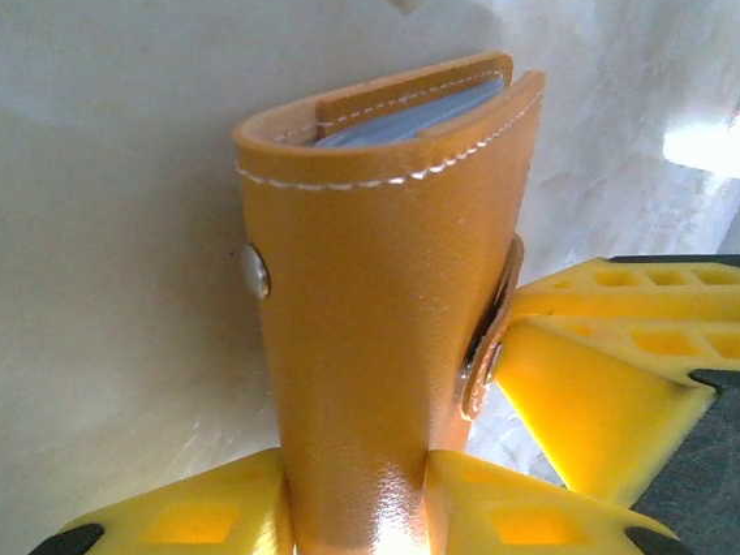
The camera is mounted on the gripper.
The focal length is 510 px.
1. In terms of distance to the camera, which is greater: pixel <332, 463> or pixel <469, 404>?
Pixel <469, 404>.
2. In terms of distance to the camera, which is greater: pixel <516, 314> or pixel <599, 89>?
Pixel <599, 89>.
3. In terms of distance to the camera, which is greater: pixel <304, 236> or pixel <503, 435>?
Pixel <503, 435>.
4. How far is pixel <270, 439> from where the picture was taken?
0.103 metres.
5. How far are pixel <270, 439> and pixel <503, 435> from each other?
0.151 metres.
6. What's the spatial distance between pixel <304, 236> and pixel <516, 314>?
0.075 metres.
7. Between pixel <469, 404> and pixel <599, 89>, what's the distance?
0.109 metres.
